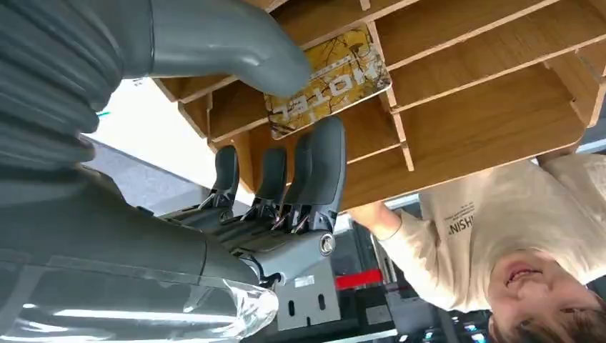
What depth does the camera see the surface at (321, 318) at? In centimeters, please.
around 97.4 centimeters
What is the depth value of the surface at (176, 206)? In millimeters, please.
around 2425 millimeters
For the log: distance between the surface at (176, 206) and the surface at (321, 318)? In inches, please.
around 71.1 inches
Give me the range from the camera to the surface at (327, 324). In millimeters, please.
around 958 millimeters
